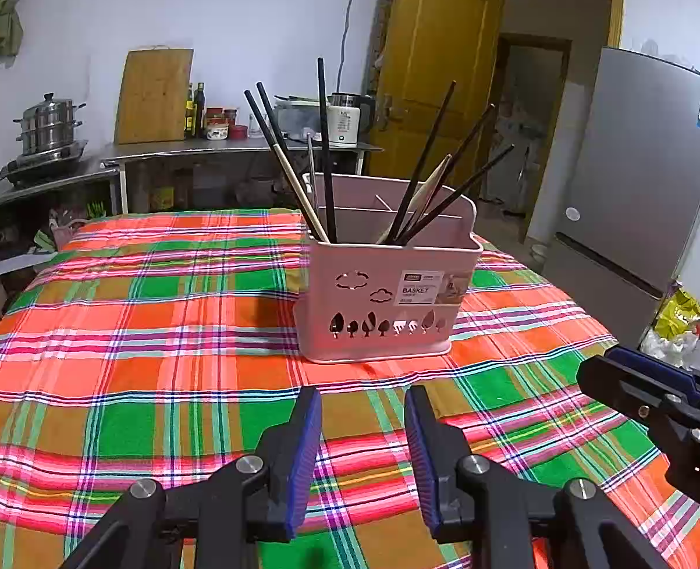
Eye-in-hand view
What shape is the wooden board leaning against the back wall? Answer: Roughly rectangular
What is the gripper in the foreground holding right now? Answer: Nothing, its jaws are empty
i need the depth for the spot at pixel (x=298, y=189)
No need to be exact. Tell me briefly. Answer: Roughly 24 centimetres from the viewpoint.
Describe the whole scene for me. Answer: A table covered with a colourful plaid cloth stands in a kitchen, with a pink slotted basket of chopsticks and other utensils on it. Black gripper jaws reach in from the bottom, and another black robot part shows at the right. Behind are a counter with a steamer pot, bottles and a cutting board, a wooden door and a grey fridge.
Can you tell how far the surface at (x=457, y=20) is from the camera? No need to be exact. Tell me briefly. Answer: About 152 centimetres.
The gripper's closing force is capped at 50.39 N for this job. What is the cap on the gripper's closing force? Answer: The closing force is capped at 50.39 N.
